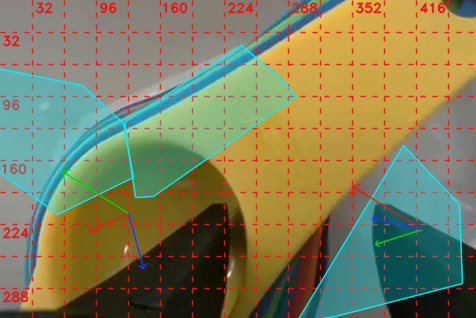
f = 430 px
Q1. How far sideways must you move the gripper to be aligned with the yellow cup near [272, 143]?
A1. My estimate is 0.008 metres to the left.

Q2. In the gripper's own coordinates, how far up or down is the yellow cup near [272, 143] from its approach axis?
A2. Offset is 0.024 metres up.

